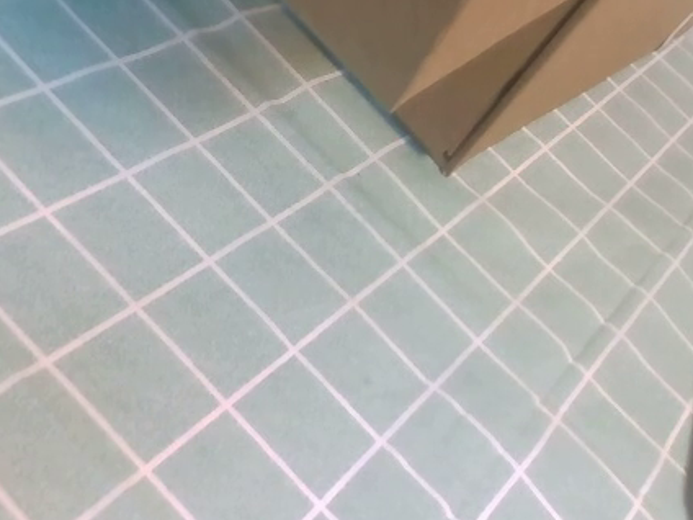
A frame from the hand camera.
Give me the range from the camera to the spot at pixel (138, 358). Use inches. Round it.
It's 13 in away.
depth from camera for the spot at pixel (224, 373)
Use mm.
Around 354 mm.
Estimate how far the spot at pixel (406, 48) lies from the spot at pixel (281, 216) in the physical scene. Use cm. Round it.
Around 16 cm.
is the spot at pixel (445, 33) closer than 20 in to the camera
yes
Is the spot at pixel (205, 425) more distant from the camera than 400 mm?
no
